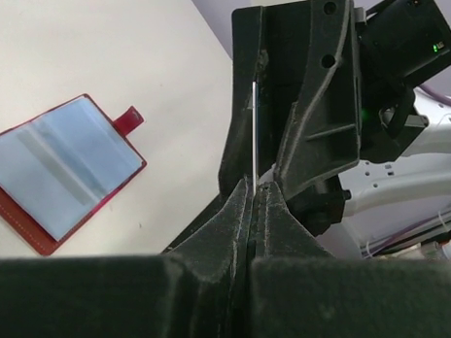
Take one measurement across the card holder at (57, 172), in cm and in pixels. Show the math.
Actual size: about 10.0 cm
Opposite edges: (27, 121), (104, 203)
Size in pixels = sqrt((104 - 27)^2 + (203 - 121)^2) = 112 px
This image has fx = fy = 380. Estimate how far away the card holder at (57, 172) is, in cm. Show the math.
Depth = focal length * actual size / size in pixels = 380 * 10.0 / 112 = 33.9 cm
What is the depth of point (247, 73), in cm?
22.2
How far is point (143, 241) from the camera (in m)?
0.389
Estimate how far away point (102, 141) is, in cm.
39.8
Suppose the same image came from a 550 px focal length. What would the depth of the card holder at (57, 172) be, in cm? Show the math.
Depth = focal length * actual size / size in pixels = 550 * 10.0 / 112 = 49.1 cm
